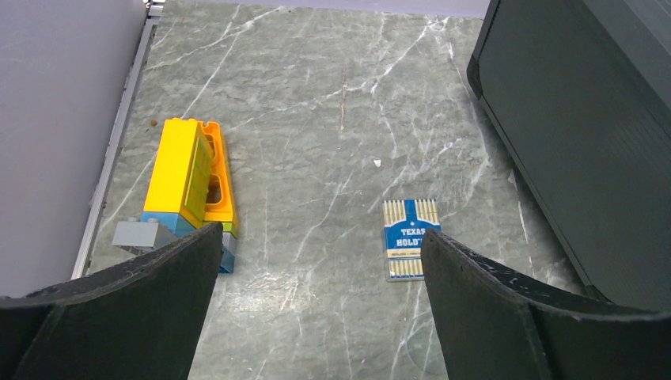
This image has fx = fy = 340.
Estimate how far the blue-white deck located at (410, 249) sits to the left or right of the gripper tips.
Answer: That's 3.5 inches right.
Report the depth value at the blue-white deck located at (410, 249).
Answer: It's 14.9 inches away.
